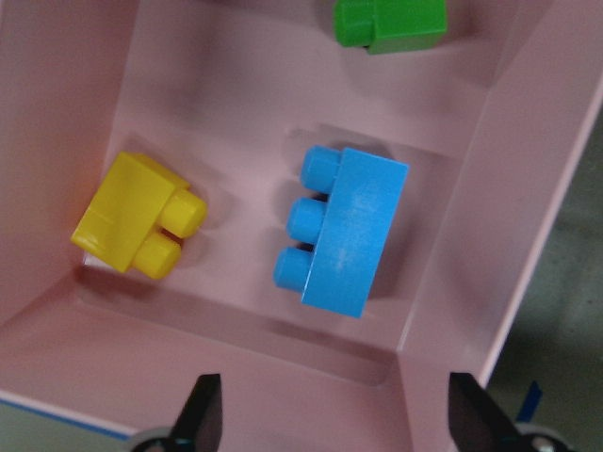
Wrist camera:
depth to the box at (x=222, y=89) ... 0.273 metres
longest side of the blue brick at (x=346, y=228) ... 0.094 metres
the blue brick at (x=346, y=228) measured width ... 0.058 metres
